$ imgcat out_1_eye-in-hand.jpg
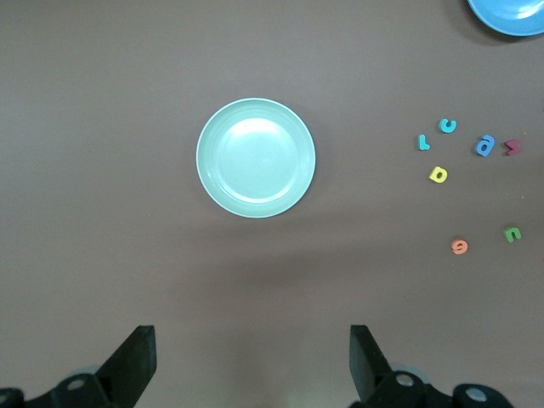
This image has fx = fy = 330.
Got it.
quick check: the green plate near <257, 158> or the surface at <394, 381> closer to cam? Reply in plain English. The surface at <394, 381> is nearer the lens.
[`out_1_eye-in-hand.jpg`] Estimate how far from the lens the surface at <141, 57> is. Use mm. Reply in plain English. It's 542 mm away.
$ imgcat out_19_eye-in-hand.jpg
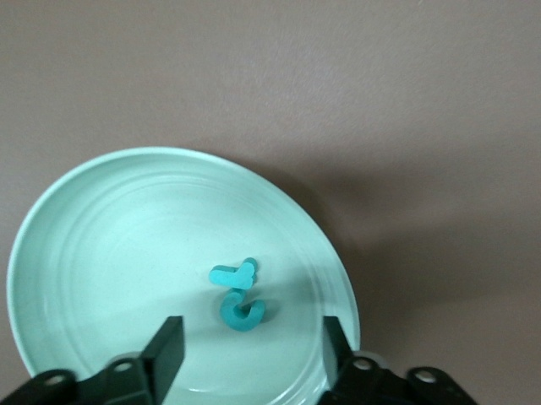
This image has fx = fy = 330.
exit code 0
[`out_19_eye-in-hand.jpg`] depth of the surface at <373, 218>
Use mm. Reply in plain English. Its depth is about 175 mm.
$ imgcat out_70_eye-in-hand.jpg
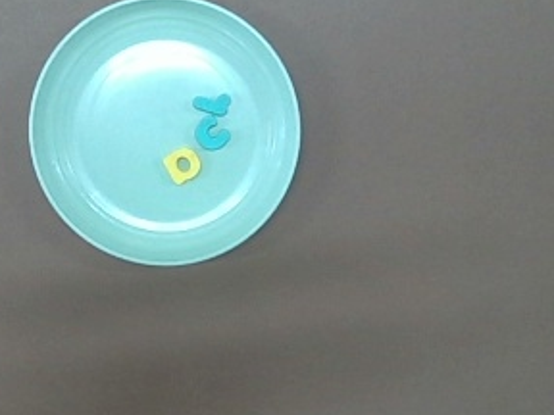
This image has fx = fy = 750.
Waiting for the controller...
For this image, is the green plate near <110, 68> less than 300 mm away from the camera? No
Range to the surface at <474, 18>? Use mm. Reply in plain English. Somewhere near 579 mm.
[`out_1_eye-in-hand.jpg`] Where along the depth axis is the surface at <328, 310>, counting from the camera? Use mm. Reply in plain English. The depth is 618 mm.
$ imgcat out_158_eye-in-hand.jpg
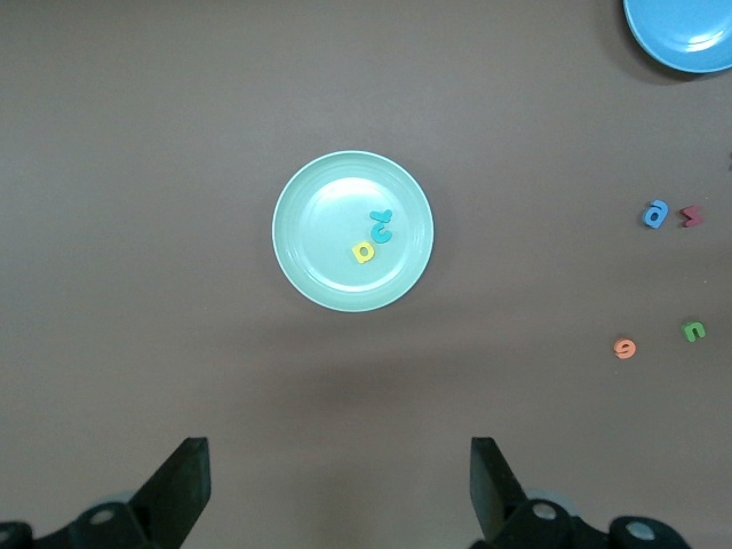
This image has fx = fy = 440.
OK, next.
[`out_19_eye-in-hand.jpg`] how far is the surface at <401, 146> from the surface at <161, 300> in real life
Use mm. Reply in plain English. About 160 mm.
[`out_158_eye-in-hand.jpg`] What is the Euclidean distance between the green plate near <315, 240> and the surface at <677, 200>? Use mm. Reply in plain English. Around 469 mm, point to point.
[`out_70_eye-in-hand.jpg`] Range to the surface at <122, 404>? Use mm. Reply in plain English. It's 588 mm away.
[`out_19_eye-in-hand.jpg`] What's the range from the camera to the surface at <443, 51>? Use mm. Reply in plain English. I'd estimate 156 mm.
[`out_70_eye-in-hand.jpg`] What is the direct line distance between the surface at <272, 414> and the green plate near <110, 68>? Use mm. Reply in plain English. They're about 301 mm apart.
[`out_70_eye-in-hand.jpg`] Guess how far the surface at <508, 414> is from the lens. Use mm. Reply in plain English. 627 mm, roughly.
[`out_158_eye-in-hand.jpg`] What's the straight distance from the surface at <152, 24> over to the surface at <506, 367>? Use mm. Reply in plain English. roughly 620 mm
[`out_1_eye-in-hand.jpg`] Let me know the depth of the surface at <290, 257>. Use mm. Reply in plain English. About 600 mm.
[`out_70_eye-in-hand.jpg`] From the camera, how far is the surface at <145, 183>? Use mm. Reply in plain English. The surface at <145, 183> sits about 558 mm away.
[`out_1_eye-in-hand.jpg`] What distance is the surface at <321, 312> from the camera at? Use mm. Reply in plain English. 619 mm, roughly.
